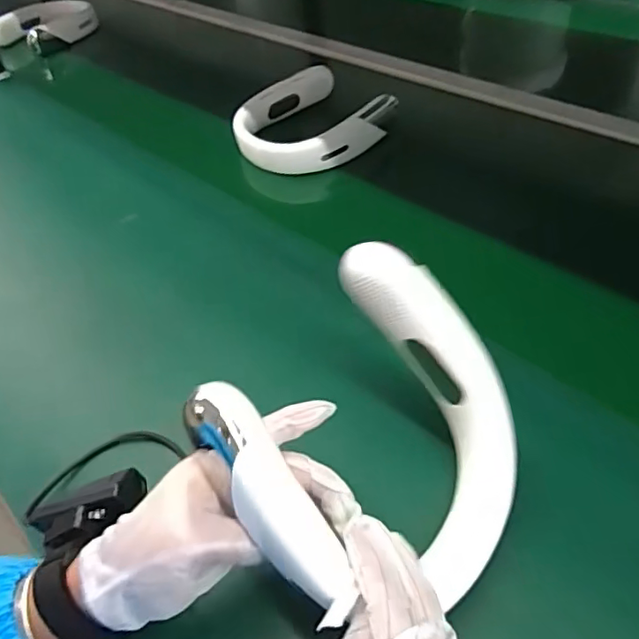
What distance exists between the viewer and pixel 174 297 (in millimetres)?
639

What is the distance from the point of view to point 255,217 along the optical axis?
2.273ft

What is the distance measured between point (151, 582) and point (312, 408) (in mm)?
131

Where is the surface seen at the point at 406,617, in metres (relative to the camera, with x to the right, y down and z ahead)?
(0.040, 0.138, 0.264)

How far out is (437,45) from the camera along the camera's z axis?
54.70 inches

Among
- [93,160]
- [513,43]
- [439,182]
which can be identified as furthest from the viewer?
[439,182]

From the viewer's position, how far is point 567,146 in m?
1.52

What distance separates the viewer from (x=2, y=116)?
100.1 cm

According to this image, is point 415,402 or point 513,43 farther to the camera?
point 513,43

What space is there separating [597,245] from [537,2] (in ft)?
2.17

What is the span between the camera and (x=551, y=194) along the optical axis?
1566 mm

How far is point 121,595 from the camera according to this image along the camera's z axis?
29.0 cm

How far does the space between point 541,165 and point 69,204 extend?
1283mm

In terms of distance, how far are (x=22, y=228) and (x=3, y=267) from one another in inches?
3.01

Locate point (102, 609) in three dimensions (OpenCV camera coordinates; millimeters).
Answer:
(-115, 153, 295)

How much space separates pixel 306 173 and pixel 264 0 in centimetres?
105.0

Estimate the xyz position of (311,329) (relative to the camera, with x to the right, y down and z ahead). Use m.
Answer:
(-0.010, 0.010, 0.562)

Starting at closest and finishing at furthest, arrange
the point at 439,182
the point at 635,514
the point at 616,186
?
the point at 635,514 < the point at 616,186 < the point at 439,182

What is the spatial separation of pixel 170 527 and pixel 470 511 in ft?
0.67

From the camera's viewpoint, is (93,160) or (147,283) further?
(93,160)

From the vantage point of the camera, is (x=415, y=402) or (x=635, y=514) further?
(x=415, y=402)

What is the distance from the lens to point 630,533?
1.224ft

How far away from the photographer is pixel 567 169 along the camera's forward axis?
5.039 feet
